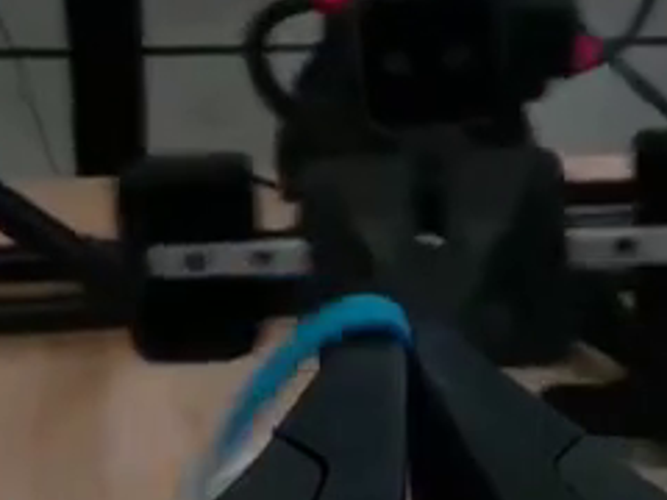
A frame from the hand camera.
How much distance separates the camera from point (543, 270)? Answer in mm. About 241 millimeters.
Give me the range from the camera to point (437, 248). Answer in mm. About 218 millimeters.
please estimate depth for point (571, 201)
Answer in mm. About 255 millimeters.
